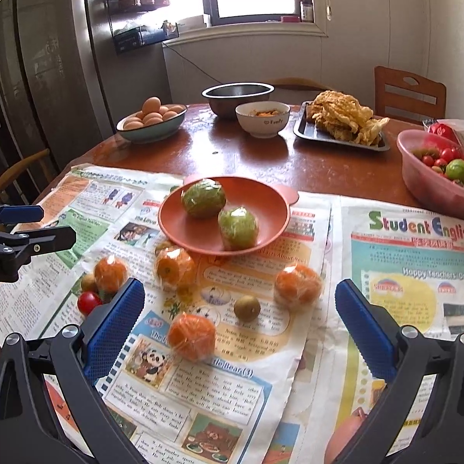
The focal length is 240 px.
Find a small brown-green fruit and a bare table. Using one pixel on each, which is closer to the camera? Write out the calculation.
Small brown-green fruit: pixel (247, 308), depth ~ 18.7 cm
Bare table: pixel (242, 158), depth ~ 41.8 cm
Comparison: 18.7 < 41.8
Closer to the camera: small brown-green fruit
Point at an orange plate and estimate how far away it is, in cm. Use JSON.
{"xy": [180, 227], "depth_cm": 28.5}
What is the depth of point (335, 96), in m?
0.442
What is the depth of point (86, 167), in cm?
44.2
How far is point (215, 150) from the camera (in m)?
0.449
